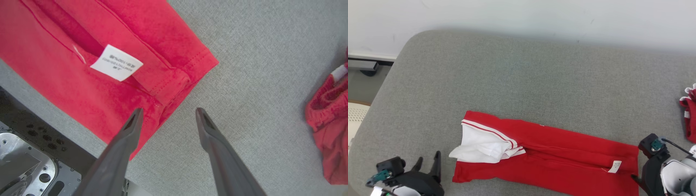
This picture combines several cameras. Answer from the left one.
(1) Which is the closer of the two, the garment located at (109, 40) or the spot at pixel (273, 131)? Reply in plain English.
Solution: The garment located at (109, 40) is nearer the lens.
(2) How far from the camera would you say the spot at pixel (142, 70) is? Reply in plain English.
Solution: Depth: 109 millimetres.
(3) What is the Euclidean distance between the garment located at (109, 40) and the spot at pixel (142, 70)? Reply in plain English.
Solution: Somewhere around 35 millimetres.
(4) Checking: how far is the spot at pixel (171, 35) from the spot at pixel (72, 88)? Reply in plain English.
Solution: It's about 98 millimetres.
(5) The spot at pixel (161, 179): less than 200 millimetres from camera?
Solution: Yes.
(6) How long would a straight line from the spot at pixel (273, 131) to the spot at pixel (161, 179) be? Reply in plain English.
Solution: roughly 141 millimetres
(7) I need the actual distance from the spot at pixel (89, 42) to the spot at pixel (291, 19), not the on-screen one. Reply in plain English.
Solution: About 207 millimetres, straight-line.
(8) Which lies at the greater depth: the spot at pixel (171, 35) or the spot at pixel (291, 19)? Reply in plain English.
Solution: The spot at pixel (291, 19).
